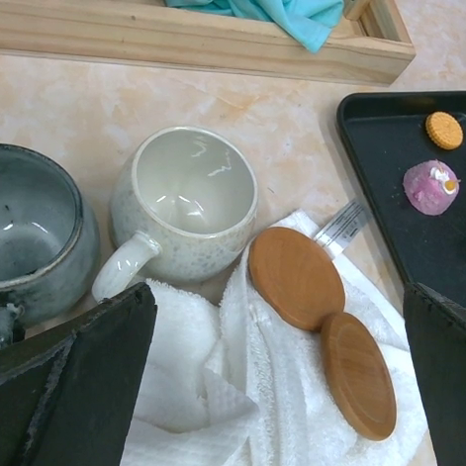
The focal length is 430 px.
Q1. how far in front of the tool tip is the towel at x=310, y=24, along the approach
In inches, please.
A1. 12.9 inches

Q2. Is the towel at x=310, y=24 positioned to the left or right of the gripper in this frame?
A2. Right

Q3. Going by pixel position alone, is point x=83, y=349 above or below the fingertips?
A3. Below

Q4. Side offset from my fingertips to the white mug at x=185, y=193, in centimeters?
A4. Left 7.1 centimeters

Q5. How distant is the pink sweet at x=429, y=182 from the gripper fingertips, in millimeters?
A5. 319 millimeters

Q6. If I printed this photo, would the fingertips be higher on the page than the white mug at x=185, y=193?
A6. No

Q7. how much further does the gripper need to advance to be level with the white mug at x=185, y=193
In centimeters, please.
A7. 15.5 centimeters

